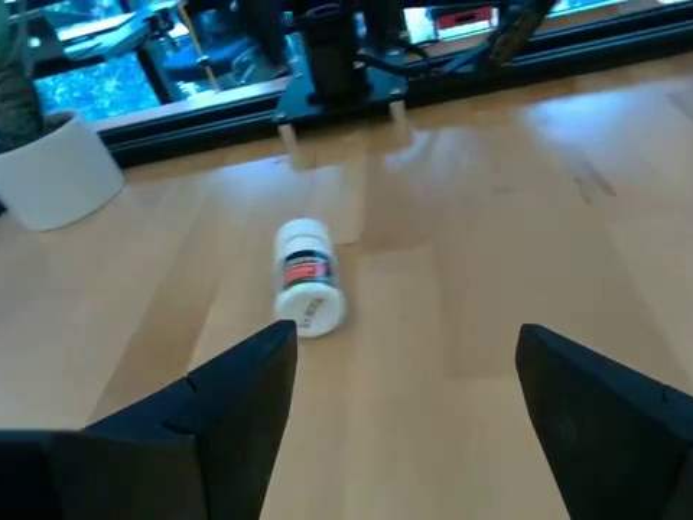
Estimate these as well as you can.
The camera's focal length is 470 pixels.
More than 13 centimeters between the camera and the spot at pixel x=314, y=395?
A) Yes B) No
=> A
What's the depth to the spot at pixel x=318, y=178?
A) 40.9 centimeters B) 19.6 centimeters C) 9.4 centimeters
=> A
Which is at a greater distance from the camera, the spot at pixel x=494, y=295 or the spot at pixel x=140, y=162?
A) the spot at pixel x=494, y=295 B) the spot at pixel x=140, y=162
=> B
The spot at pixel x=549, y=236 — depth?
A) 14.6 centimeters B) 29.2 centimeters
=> B
